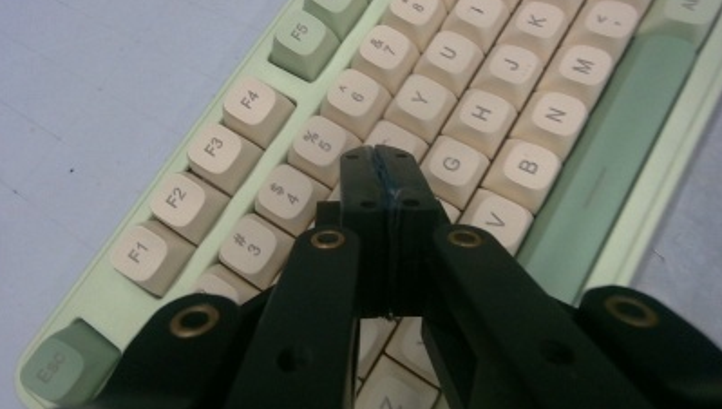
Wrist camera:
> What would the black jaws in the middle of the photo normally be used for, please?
Gripping and picking up objects
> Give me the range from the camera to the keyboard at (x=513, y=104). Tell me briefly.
Roughly 4.8 inches.
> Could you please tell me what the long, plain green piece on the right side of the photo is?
The space bar
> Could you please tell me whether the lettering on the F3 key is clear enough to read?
Yes, the lettering on the F3 key is readable.
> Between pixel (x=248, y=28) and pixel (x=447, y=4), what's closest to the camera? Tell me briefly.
Pixel (x=447, y=4) sits closer.
